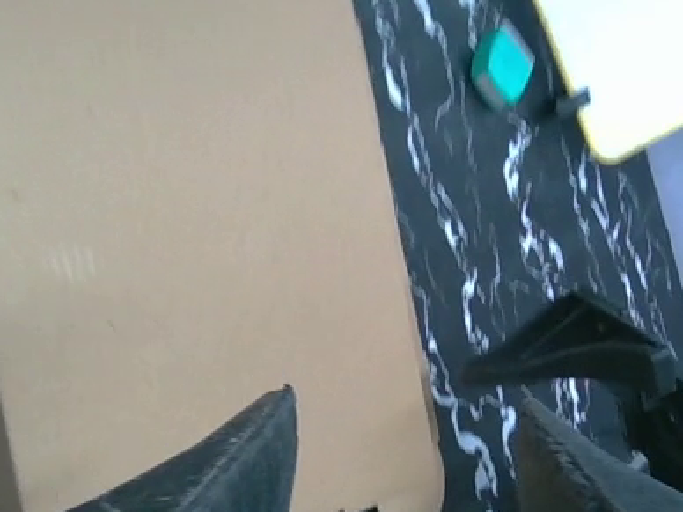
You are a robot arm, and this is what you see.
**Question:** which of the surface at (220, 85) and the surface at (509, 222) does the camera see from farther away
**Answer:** The surface at (509, 222).

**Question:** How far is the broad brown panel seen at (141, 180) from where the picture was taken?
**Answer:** 10 inches.

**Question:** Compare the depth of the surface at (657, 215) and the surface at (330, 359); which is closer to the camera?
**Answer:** The surface at (330, 359).

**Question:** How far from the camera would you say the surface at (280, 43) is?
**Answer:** 12 inches.

